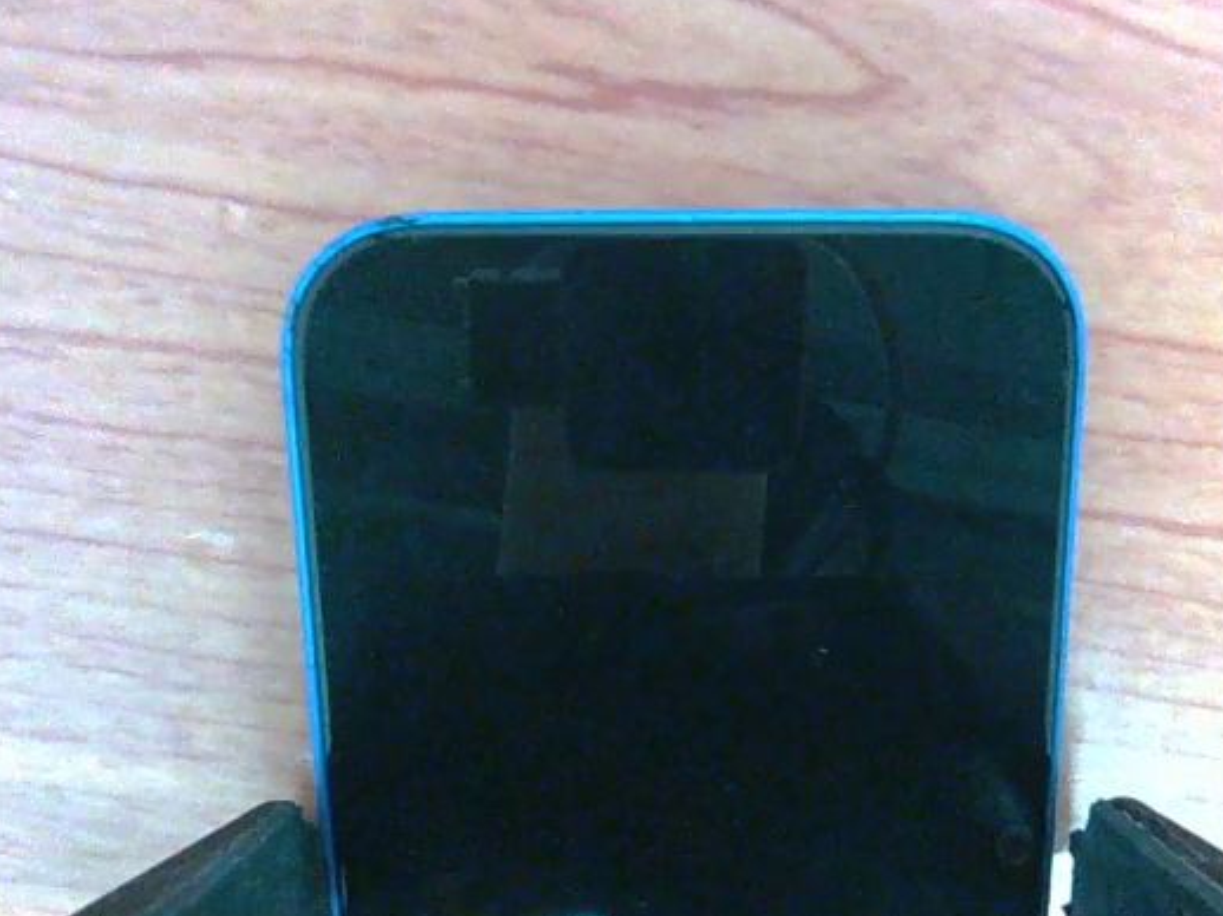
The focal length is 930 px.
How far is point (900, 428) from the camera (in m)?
0.084
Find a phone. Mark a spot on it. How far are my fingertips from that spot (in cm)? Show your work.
Where the fingertips would meet: at (697, 858), depth: about 9.5 cm
Phone: at (683, 506), depth: about 8.4 cm
Ahead = object depth - fingertip depth = 8.4 - 9.5 = -1.1 cm
Right of the fingertips: about -0.1 cm
Down from the fingertips: about -3.6 cm
Straight-line distance = sqrt(ahead^2 + right^2 + down^2) = sqrt((-1.1)^2 + (-0.1)^2 + (-3.6)^2) = 3.8 cm
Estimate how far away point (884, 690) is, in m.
0.088
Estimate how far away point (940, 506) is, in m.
0.086
